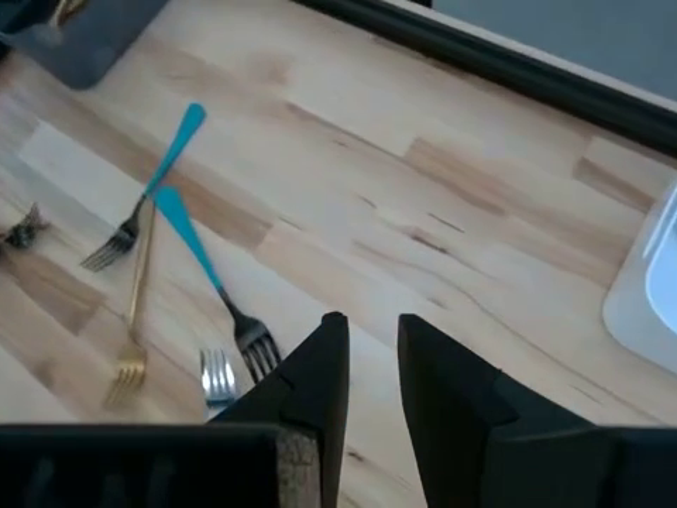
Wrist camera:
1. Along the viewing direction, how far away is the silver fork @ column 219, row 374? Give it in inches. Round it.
I'd estimate 13 in.
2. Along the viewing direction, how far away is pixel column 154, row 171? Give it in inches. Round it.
I'd estimate 16 in.
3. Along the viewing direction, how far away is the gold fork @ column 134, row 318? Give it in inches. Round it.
I'd estimate 14 in.
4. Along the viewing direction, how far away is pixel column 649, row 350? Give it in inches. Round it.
I'd estimate 11 in.
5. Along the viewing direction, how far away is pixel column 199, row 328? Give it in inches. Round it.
I'd estimate 14 in.
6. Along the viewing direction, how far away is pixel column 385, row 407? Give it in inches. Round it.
I'd estimate 12 in.
